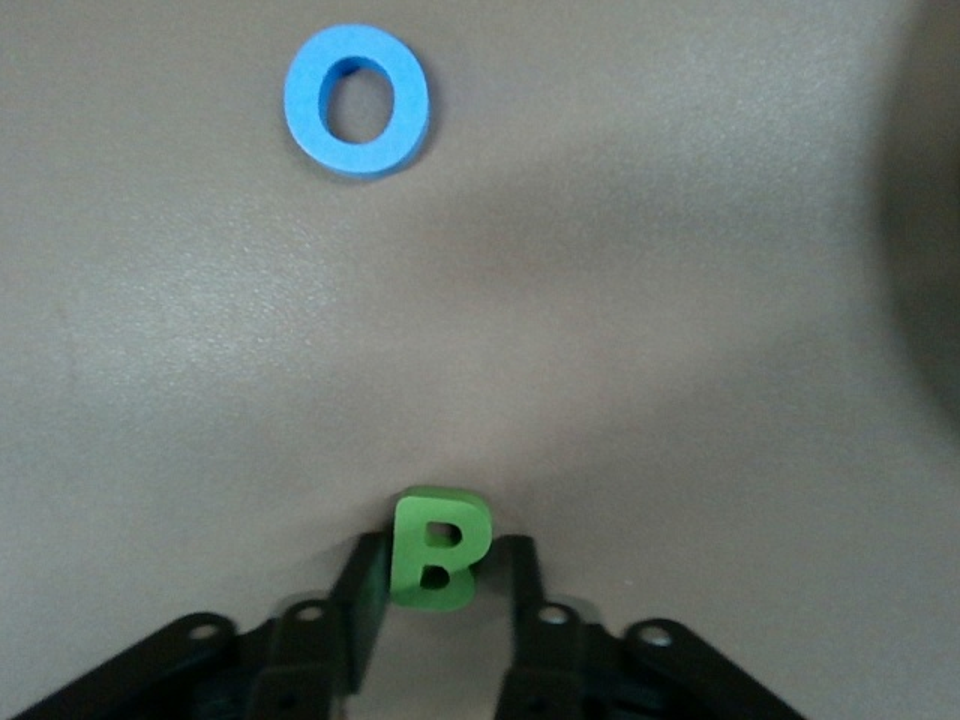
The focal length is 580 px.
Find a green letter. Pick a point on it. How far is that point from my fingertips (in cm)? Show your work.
Where the fingertips would meet: pixel (448, 586), depth ~ 16.4 cm
Green letter: pixel (431, 578), depth ~ 15.4 cm
Forward = object depth - fingertip depth = 15.4 - 16.4 = -1.0 cm
Right of the fingertips ~ -0.4 cm
Down from the fingertips ~ -0.6 cm
Straight-line distance = sqrt(forward**2 + right**2 + down**2) = sqrt((-1.0)**2 + (-0.4)**2 + (-0.6)**2) = 1.2 cm
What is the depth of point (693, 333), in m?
0.15
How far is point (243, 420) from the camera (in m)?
0.15
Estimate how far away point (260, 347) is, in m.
0.15
